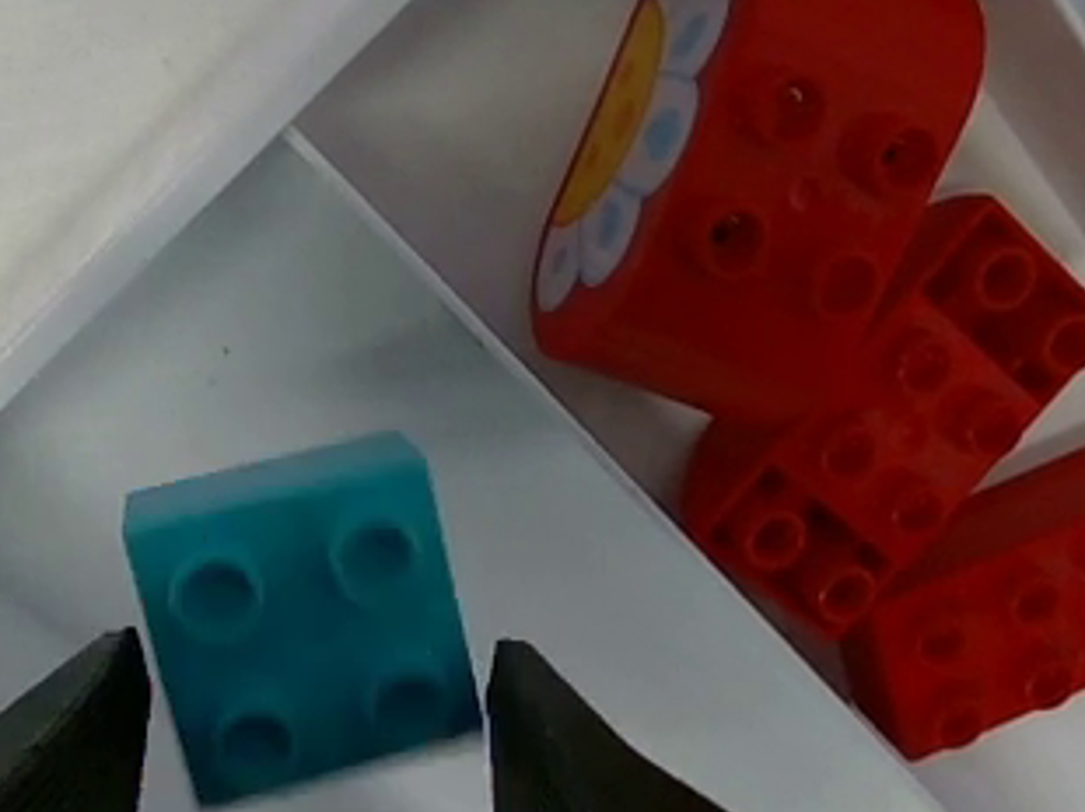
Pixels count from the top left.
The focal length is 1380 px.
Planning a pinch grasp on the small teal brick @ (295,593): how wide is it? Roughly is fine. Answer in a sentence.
The estimated width of the small teal brick @ (295,593) is 3 cm.

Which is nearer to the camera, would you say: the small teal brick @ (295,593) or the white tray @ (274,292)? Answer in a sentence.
Of the small teal brick @ (295,593) and the white tray @ (274,292), the lower depth value goes to the small teal brick.

